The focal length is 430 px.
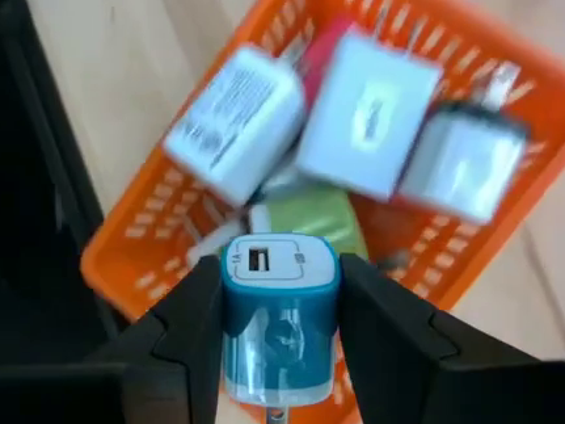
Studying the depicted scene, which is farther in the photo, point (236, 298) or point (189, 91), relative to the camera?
point (189, 91)

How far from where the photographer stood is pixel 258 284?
0.315 ft

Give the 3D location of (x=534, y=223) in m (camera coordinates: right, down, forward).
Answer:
(0.114, 0.005, 0.202)

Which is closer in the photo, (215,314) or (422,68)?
(215,314)

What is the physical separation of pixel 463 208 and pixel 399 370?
9.1 centimetres

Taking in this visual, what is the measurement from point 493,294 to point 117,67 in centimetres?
22.0

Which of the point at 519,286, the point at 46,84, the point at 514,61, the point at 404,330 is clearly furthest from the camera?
the point at 46,84

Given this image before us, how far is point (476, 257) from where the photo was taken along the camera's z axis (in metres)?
0.15

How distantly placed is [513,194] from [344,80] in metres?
0.07

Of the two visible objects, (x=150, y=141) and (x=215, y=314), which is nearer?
(x=215, y=314)

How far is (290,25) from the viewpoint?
172 millimetres

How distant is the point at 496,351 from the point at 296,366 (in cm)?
4.6

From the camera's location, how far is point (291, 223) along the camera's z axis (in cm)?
15.9

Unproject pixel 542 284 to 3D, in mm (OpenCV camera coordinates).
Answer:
(117, 33, 202)

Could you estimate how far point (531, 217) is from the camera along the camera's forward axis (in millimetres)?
202

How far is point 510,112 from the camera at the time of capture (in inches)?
6.22

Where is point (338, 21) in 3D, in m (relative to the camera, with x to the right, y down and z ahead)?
(0.022, -0.076, 0.171)

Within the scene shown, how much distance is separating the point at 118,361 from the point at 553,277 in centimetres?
20.4

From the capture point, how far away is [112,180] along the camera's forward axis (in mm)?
223

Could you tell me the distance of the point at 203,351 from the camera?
0.241 ft

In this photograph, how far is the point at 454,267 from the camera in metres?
0.16

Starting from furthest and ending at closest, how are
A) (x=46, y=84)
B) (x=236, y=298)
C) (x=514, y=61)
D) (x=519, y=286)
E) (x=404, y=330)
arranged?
(x=46, y=84) → (x=519, y=286) → (x=514, y=61) → (x=236, y=298) → (x=404, y=330)

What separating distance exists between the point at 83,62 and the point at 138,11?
0.04 metres
